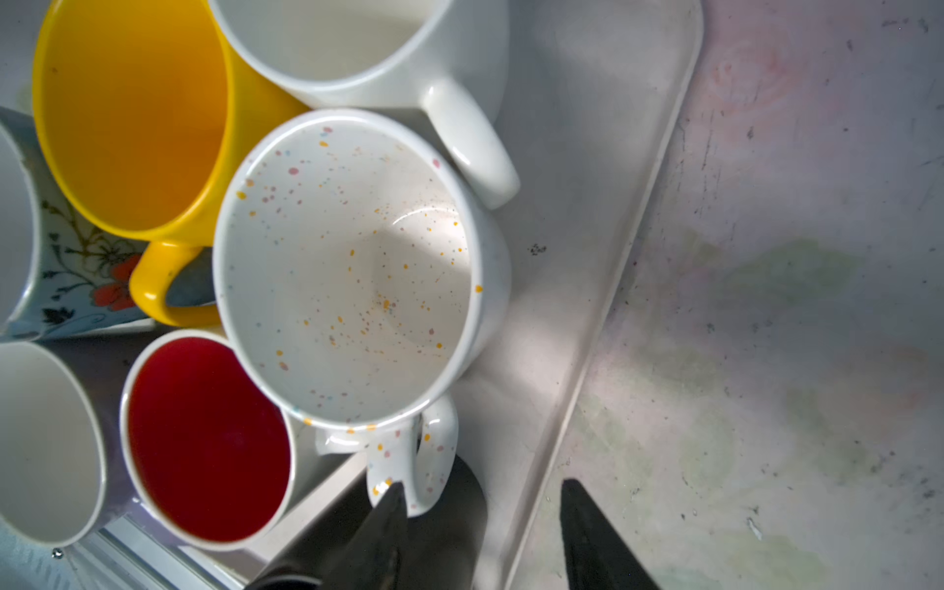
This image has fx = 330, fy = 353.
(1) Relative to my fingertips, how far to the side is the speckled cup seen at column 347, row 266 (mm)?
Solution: Left: 64 mm
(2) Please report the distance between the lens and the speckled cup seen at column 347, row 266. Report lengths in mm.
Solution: Roughly 165 mm
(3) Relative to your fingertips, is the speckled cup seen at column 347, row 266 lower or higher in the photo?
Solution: Higher
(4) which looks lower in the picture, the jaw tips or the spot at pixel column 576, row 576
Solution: The spot at pixel column 576, row 576
